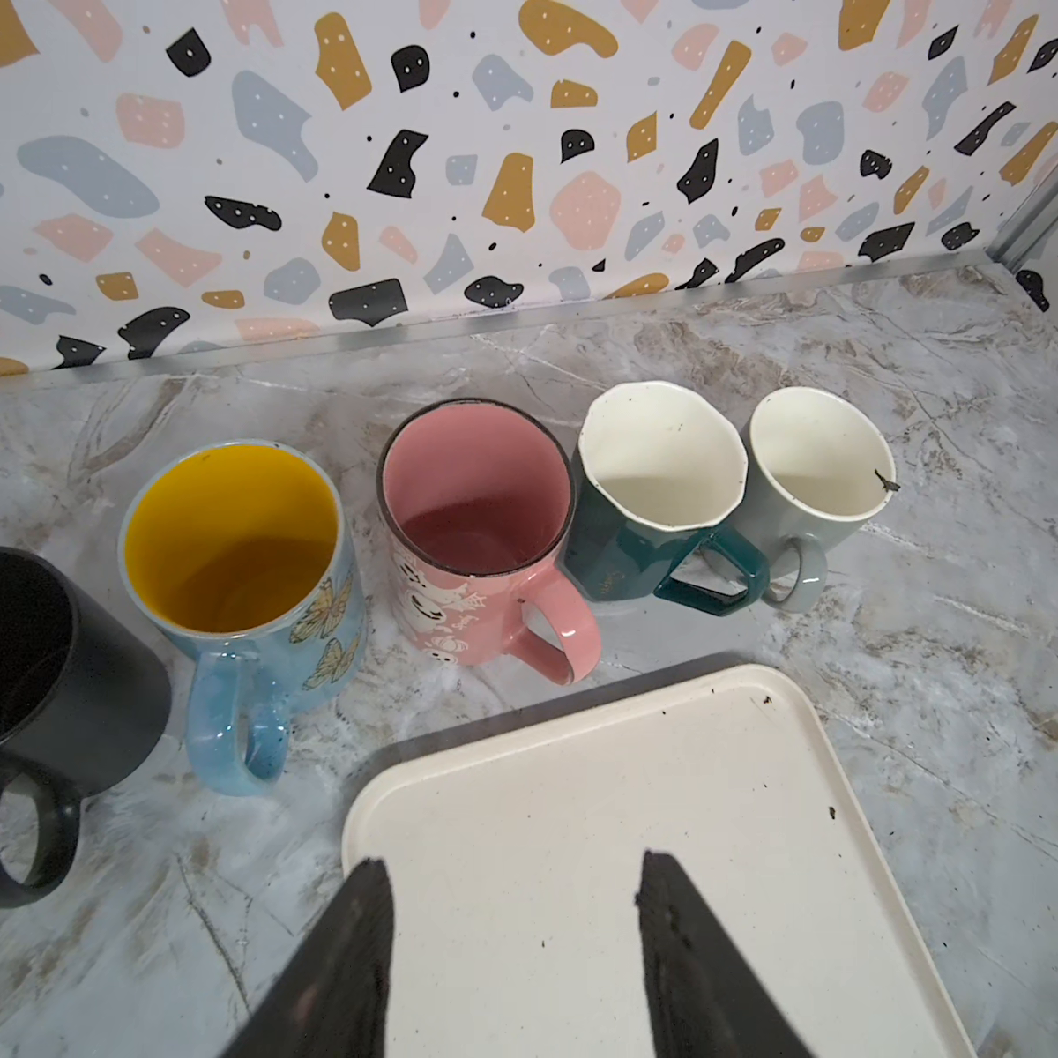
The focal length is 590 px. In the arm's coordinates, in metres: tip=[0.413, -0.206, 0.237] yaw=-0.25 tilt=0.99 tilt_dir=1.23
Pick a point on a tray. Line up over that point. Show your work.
Tray: pixel (510, 828)
Going straight down, the gripper lands at: (453, 912)
Offset right in the picture ≈ 0.028 m
Offset up in the picture ≈ 0.035 m
Picture right, in the arm's axes = (cos(yaw), sin(yaw)) = (cos(-0.25), sin(-0.25)) = (0.969, -0.247)
Picture up, in the arm's axes = (-sin(yaw), cos(yaw)) = (0.247, 0.969)
Move = offset right * picture right + offset up * picture up = 0.028 * (0.969, -0.247) + 0.035 * (0.247, 0.969) = (0.036, 0.027) m
Target = tip + move = (0.413, -0.206) + (0.036, 0.027) = (0.449, -0.179) m
Distance to move = sqrt(0.036^2 + 0.027^2) = 0.045 m
Lined up before moving (within 0.02 m)? 0.045 >= 0.02, so no
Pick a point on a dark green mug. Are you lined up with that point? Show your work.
Dark green mug: pixel (663, 457)
Going straight down, the gripper lands at: (453, 912)
Offset right in the picture ≈ 0.104 m
Offset up in the picture ≈ 0.204 m
Picture right, in the arm's axes = (cos(yaw), sin(yaw)) = (cos(-0.25), sin(-0.25)) = (0.969, -0.247)
Picture up, in the arm's axes = (-sin(yaw), cos(yaw)) = (0.247, 0.969)
Move = offset right * picture right + offset up * picture up = 0.104 * (0.969, -0.247) + 0.204 * (0.247, 0.969) = (0.151, 0.172) m
Target = tip + move = (0.413, -0.206) + (0.151, 0.172) = (0.564, -0.034) m
Distance to move = sqrt(0.151^2 + 0.172^2) = 0.229 m
Lined up (within 0.02 m)? 0.229 >= 0.02, so no
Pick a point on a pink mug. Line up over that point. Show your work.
Pink mug: pixel (474, 475)
Going straight down, the gripper lands at: (453, 912)
Offset right in the picture ≈ -0.001 m
Offset up in the picture ≈ 0.185 m
Picture right, in the arm's axes = (cos(yaw), sin(yaw)) = (cos(-0.25), sin(-0.25)) = (0.969, -0.247)
Picture up, in the arm's axes = (-sin(yaw), cos(yaw)) = (0.247, 0.969)
Move = offset right * picture right + offset up * picture up = -0.001 * (0.969, -0.247) + 0.185 * (0.247, 0.969) = (0.045, 0.180) m
Target = tip + move = (0.413, -0.206) + (0.045, 0.180) = (0.458, -0.026) m
Distance to move = sqrt(0.045^2 + 0.180^2) = 0.186 m
Lined up before moving (within 0.02 m)? 0.186 >= 0.02, so no
